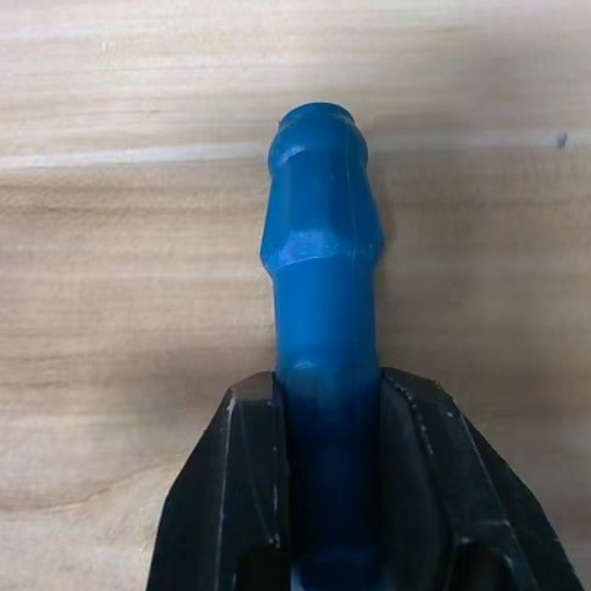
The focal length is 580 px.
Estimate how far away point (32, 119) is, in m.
0.14
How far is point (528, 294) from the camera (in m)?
0.11
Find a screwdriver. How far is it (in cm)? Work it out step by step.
Position in the image: (324, 338)
Opposite edges: (276, 352), (376, 352)
Size in pixels = 376 - 276 = 100 px
Real size ≈ 1.7 cm
Depth = focal length * real size / size in pixels = 580 * 1.7 / 100 = 9.9 cm
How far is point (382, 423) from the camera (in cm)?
8.8
